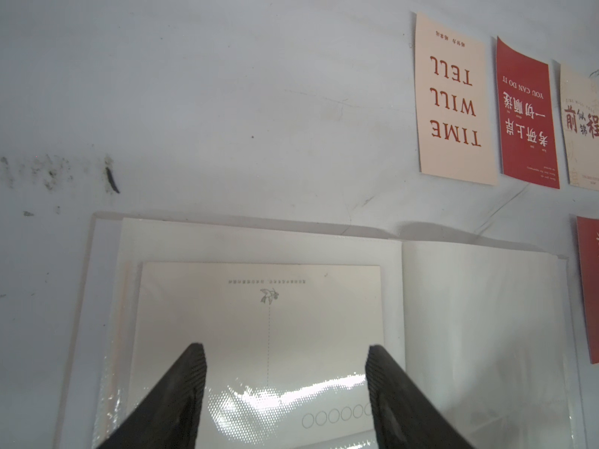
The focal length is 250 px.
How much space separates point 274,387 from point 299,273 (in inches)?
2.37

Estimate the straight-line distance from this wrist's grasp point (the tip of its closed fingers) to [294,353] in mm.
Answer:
57

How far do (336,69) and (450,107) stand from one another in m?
0.12

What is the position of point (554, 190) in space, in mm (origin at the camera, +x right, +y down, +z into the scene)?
(275, -34, 278)

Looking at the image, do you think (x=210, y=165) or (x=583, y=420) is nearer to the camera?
(x=210, y=165)

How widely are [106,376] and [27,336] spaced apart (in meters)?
0.04

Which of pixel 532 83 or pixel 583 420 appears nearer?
pixel 583 420

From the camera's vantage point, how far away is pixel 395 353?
17.3cm

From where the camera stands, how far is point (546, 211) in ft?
0.88

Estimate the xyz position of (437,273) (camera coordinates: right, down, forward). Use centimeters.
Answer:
(10.2, 3.4, 18.9)

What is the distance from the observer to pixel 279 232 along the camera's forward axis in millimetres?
155

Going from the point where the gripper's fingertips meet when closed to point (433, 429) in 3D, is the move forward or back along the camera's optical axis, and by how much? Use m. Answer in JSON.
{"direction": "back", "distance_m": 0.035}

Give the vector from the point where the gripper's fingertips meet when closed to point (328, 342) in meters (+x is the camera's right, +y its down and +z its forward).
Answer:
(0.020, 0.019, 0.060)

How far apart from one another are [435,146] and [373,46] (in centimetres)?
9.4

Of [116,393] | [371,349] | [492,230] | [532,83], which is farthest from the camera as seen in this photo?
[532,83]

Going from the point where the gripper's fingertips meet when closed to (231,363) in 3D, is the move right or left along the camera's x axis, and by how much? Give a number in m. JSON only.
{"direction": "left", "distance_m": 0.034}

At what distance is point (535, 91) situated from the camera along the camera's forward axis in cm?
28.8

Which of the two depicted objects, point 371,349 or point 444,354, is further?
point 444,354

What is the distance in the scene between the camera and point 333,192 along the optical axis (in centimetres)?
18.0

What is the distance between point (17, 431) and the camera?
4.36 inches

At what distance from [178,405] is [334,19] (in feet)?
0.81

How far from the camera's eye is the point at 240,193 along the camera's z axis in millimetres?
157

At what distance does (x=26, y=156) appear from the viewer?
0.12m

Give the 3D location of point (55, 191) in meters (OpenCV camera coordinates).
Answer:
(-0.125, -0.016, 0.125)

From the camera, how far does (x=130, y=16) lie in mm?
146

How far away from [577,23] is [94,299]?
0.60m

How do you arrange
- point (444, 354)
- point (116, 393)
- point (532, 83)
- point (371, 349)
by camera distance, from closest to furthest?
point (371, 349)
point (116, 393)
point (444, 354)
point (532, 83)
